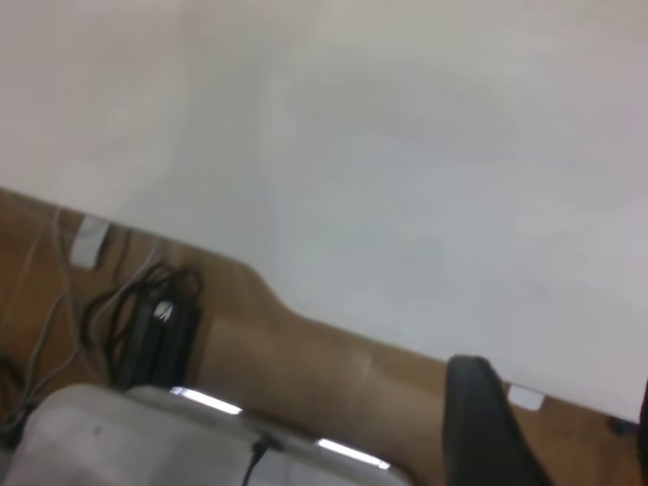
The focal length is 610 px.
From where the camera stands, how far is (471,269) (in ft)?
1.368

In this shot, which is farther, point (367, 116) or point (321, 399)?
point (321, 399)

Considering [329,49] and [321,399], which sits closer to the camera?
[329,49]

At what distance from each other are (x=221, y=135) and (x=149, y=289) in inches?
47.07

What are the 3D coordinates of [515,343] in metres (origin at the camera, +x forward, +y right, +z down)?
(0.402, 0.128, 0.062)

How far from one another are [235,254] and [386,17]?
21.1cm

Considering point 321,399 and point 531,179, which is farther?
point 321,399

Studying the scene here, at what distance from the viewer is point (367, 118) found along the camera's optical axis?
0.453 metres

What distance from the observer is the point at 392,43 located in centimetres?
46.1

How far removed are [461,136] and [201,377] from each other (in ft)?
4.030

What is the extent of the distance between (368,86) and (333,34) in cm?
5.1

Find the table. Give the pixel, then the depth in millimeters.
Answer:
(405, 172), 440 millimeters

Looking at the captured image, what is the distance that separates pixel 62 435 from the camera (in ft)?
2.600

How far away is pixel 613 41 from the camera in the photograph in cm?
43.0

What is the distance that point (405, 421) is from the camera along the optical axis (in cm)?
141.7

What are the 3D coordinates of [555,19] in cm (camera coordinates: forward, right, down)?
(44.1, 16.8, -16.2)

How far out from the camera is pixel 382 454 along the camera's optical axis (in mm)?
1414

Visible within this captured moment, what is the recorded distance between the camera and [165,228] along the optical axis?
0.466m
